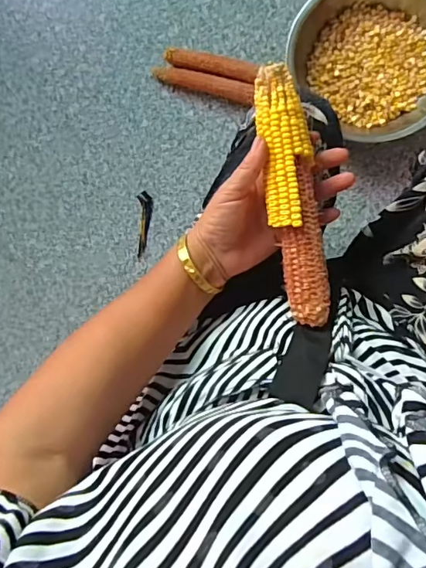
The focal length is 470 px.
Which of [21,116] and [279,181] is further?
[21,116]

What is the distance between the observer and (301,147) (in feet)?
1.233

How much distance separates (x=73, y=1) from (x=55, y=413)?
86.3 cm

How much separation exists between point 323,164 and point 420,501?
0.283 meters

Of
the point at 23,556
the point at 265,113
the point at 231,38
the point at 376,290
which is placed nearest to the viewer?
the point at 23,556

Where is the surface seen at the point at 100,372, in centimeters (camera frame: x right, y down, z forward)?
(-7.6, 5.8, 32.9)

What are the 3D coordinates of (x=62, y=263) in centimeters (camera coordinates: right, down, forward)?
(-28.5, -4.4, 90.2)

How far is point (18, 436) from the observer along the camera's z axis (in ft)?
0.963

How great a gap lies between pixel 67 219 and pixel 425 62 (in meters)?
0.704

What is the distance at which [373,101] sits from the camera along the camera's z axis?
79.2cm

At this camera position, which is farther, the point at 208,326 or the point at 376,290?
the point at 376,290

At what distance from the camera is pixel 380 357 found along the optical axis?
0.389m

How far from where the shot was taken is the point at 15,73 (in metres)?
0.895

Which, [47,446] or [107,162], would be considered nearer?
[47,446]

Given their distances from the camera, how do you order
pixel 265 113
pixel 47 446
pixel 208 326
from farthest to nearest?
pixel 208 326, pixel 265 113, pixel 47 446

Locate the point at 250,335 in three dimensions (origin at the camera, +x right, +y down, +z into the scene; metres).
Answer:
(0.031, 0.041, 0.402)

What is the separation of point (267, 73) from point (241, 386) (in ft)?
0.821

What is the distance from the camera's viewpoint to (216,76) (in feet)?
2.724

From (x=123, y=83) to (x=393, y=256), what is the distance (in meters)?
0.635

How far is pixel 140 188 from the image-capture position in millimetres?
873

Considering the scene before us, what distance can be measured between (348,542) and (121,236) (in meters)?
0.759

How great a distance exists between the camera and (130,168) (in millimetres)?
875

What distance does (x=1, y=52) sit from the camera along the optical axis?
895mm
